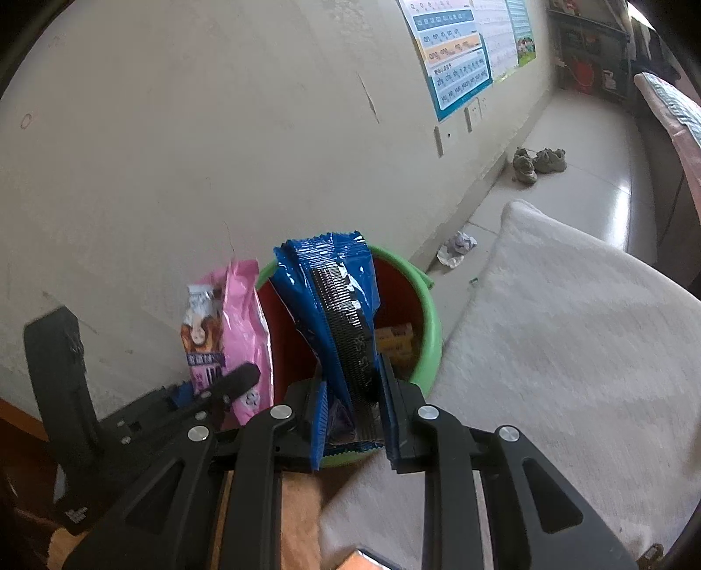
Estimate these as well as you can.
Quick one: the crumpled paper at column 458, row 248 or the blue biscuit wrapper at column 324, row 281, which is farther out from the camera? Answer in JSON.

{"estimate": "crumpled paper"}

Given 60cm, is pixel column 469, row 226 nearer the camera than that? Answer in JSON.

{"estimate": false}

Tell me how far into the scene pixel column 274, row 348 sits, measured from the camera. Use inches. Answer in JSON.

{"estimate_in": 14}

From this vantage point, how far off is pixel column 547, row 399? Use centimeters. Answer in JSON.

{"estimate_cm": 17}

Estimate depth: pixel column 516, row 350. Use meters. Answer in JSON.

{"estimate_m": 0.20}

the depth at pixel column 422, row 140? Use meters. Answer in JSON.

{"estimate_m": 0.53}

